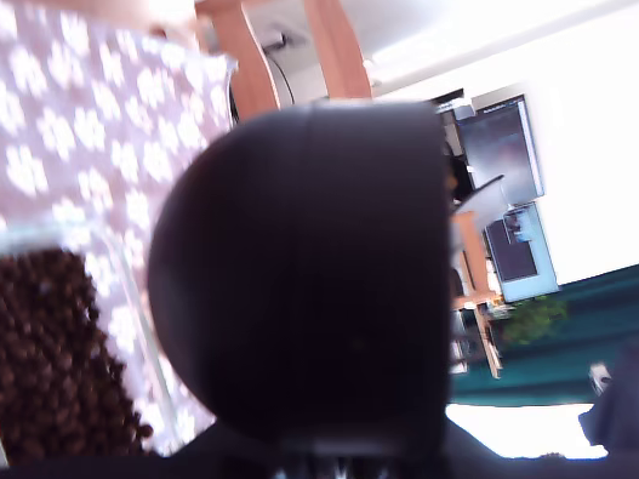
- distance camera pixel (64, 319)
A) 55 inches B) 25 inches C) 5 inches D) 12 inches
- D
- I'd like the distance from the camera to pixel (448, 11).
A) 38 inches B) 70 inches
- B
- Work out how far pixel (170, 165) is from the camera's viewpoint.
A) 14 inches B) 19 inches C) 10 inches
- B
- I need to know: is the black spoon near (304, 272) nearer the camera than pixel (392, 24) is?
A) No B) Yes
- B
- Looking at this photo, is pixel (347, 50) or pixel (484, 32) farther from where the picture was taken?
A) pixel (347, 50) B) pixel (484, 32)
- B
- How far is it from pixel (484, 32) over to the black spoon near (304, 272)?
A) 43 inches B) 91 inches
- B
